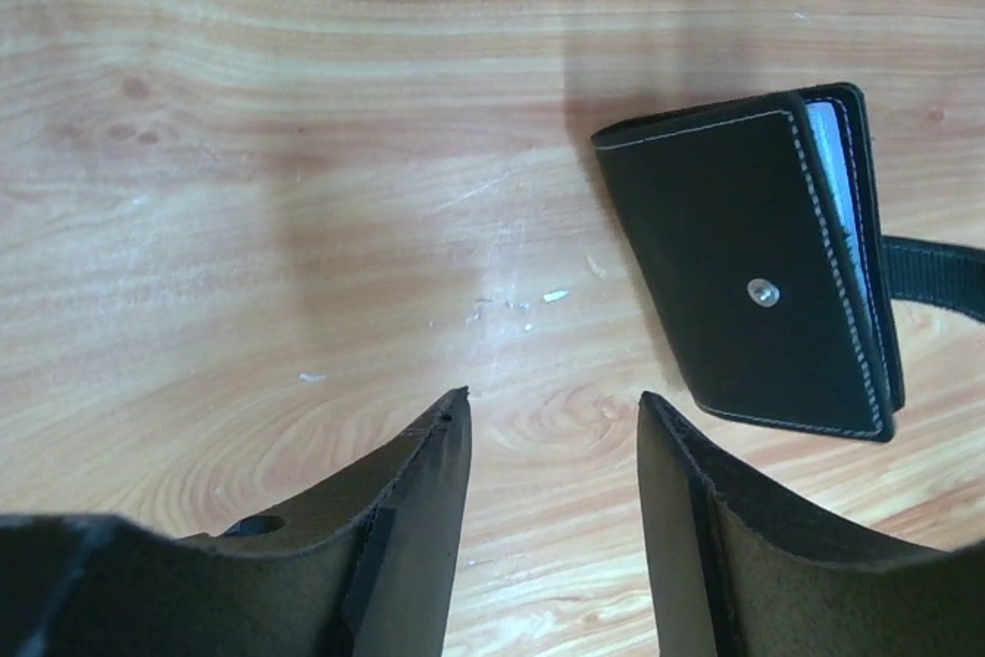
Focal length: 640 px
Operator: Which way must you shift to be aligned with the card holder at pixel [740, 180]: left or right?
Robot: right
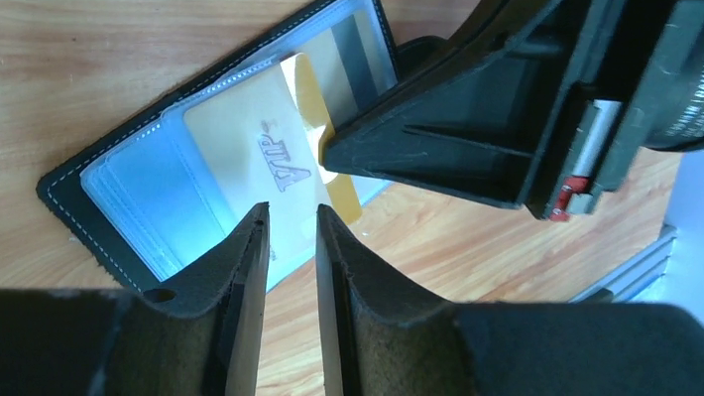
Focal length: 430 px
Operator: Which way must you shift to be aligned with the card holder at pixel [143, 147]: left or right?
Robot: left
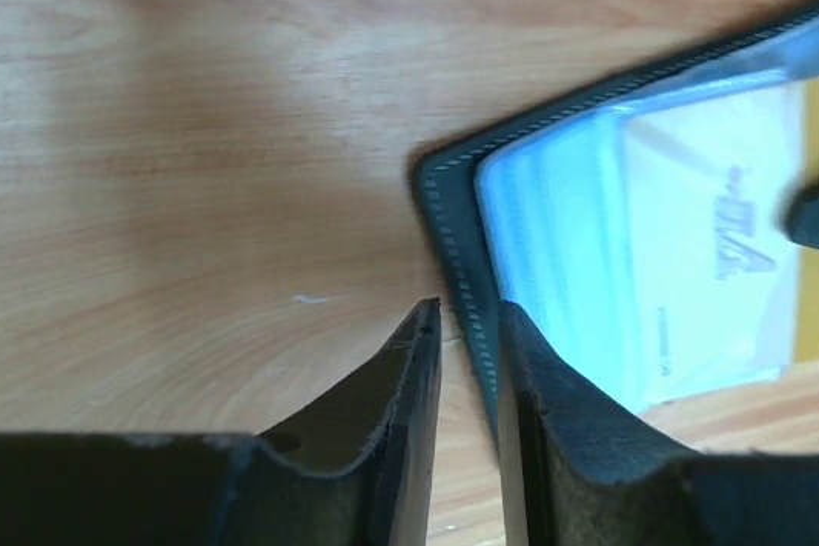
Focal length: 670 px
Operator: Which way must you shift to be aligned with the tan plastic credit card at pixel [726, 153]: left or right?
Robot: right
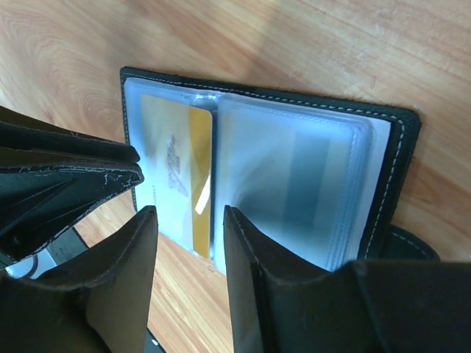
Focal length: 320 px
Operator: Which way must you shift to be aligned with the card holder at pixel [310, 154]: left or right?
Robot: right
